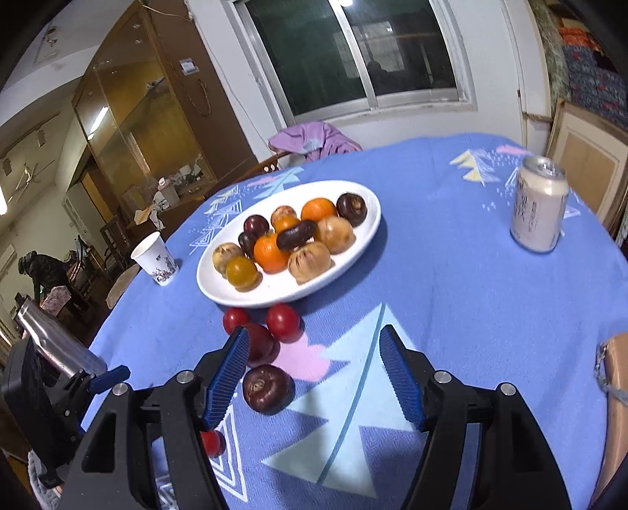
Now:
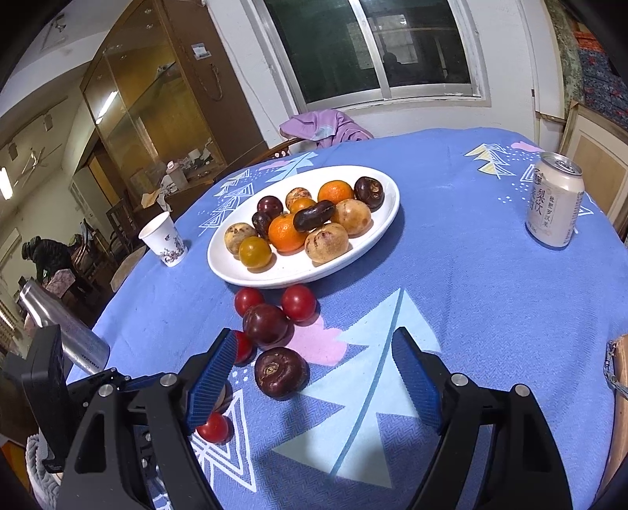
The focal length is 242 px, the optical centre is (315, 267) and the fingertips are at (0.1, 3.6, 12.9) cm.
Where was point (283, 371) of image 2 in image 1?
[269, 387]
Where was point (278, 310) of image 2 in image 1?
[263, 328]
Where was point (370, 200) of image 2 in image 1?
[352, 216]
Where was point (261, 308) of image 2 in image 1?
[246, 328]
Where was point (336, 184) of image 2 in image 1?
[319, 202]
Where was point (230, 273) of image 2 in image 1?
[218, 293]
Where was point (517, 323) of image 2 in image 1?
[502, 331]
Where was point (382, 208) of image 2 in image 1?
[364, 224]
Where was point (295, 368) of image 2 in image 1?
[280, 384]
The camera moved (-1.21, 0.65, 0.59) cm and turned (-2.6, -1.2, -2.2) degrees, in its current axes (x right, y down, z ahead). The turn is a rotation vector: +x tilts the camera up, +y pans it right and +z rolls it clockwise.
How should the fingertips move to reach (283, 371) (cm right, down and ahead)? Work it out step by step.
Match in image 1: (269, 387)
Lens distortion: too large to triangulate
Estimated depth ≈ 16.5 cm
Right of the camera ≈ -2.3 cm
Down from the camera ≈ 7.6 cm
From the fingertips = (right, down, depth) − fingertips = (-2.3, 7.6, 16.5) − (0.1, 3.6, 12.9) = (-2.4, 4.0, 3.6) cm
Between the fingers? no
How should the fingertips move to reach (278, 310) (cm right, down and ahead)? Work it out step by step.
Match in image 1: (263, 328)
Lens distortion: too large to triangulate
Estimated depth ≈ 20.1 cm
Right of the camera = (x − centre x) × depth / focal length = (278 − 315) × 20.1 / 242 = -3.1 cm
Down from the camera = (y − centre y) × depth / focal length = (310 − 267) × 20.1 / 242 = 3.6 cm
From the fingertips = (right, down, depth) − fingertips = (-3.1, 3.6, 20.1) − (0.1, 3.6, 12.9) = (-3.2, 0.0, 7.2) cm
Between the fingers? no
